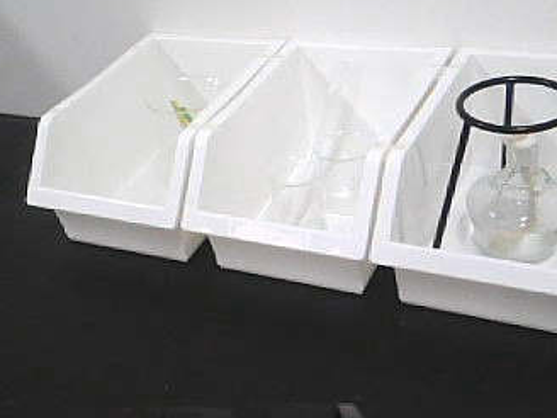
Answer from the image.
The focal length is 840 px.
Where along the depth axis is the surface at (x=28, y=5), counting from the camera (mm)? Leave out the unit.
911
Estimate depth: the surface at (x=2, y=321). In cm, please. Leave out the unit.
68.0
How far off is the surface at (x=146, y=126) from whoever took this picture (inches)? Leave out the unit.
33.0
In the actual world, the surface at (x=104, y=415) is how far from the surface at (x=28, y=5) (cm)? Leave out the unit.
51.5
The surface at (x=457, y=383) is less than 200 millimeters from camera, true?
no
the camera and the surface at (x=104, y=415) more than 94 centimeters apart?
no
